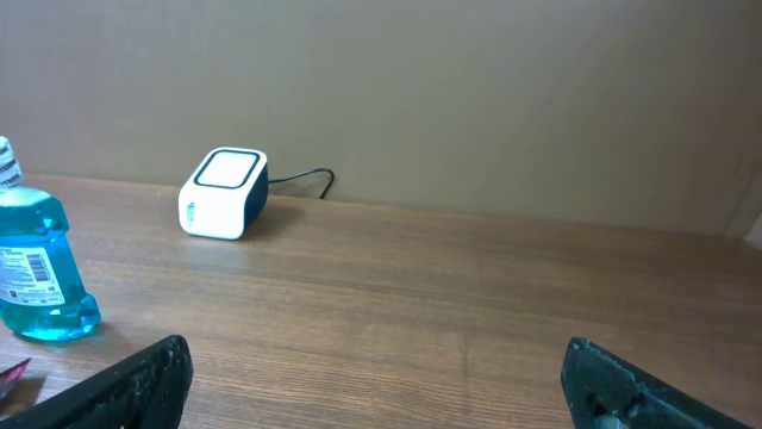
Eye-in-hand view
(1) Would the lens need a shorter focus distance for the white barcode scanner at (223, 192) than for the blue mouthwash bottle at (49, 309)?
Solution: no
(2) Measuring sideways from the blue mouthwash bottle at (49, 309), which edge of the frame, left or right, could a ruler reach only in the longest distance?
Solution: right
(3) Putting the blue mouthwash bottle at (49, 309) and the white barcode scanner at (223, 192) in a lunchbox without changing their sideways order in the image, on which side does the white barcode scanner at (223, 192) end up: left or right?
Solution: right
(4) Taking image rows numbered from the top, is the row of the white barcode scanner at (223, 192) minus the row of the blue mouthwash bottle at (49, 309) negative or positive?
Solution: negative
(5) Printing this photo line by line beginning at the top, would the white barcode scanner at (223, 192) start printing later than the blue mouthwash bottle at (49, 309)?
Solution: no
